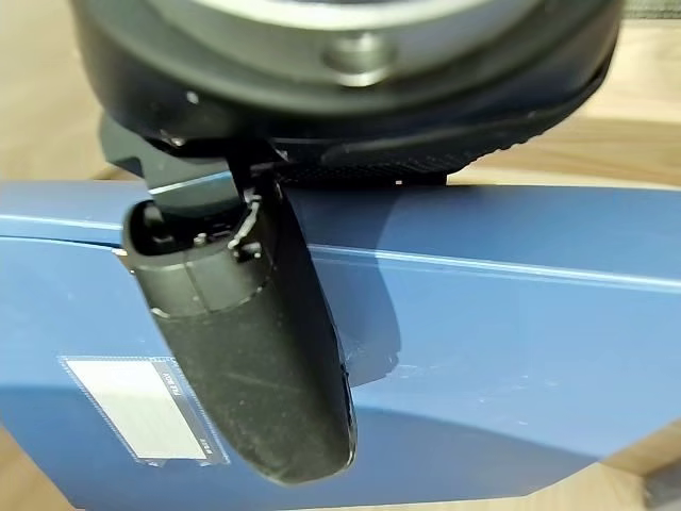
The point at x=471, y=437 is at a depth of 13.5cm.
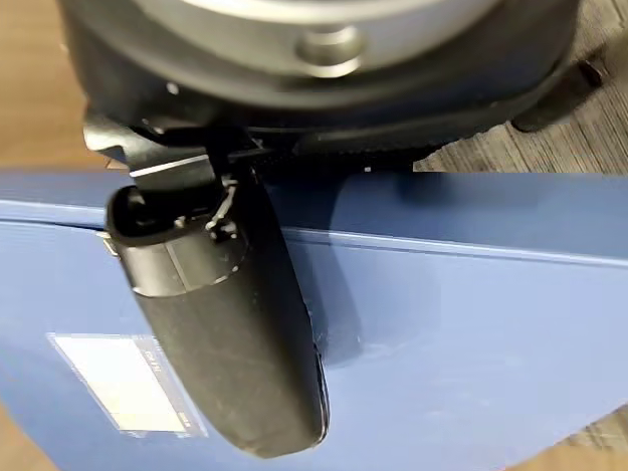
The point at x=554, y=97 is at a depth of 54.8cm.
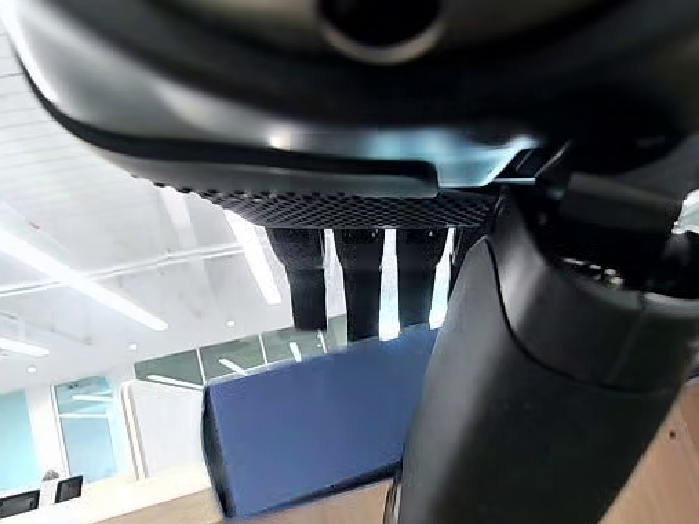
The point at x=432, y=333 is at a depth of 11.6cm.
